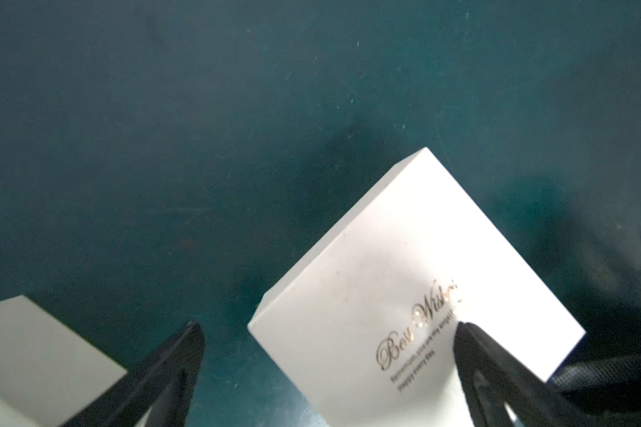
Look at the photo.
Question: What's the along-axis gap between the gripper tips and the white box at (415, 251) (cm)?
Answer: 1.3 centimetres forward.

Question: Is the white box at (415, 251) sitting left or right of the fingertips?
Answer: Right, judging by the image.

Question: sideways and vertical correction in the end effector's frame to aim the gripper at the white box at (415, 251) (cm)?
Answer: Move 3.0 centimetres right and 2.8 centimetres up.

